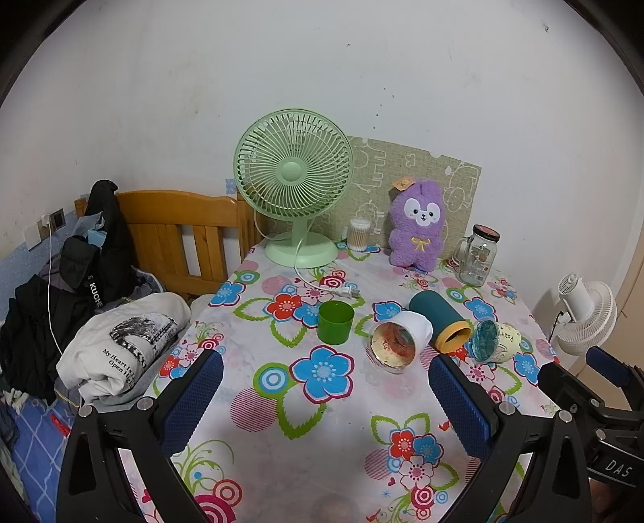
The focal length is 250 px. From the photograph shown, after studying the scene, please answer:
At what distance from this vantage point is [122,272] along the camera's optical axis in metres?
0.63

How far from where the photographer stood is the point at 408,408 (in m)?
0.26

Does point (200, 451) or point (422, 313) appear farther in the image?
point (422, 313)

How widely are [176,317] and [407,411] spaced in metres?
0.55

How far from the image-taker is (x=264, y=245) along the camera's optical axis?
60.3cm

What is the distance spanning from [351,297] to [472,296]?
0.954ft

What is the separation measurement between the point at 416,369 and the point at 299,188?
1.124 ft

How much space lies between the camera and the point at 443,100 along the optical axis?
43.1 centimetres

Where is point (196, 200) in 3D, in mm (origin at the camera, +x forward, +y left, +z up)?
(607, 362, 227)

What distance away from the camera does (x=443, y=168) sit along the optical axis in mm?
526

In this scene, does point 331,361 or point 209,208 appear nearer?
point 331,361

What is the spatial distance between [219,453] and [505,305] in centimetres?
61.3

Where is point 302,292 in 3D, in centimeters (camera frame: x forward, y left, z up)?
(45.5, 4.0, -2.1)

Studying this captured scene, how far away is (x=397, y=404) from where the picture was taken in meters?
0.27

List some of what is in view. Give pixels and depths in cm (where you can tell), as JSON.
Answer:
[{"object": "green desk fan", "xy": [294, 181], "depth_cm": 39.1}, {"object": "cotton-swab jar", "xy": [359, 235], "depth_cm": 60.0}, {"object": "floral tablecloth", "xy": [314, 435], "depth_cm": 23.2}, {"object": "purple plush", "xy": [419, 225], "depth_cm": 52.1}, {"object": "small green cup", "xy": [335, 322]}, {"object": "glass mason jar", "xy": [479, 256]}]

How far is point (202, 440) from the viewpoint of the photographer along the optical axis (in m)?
0.20

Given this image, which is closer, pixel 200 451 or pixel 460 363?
pixel 200 451

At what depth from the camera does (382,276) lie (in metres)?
0.53
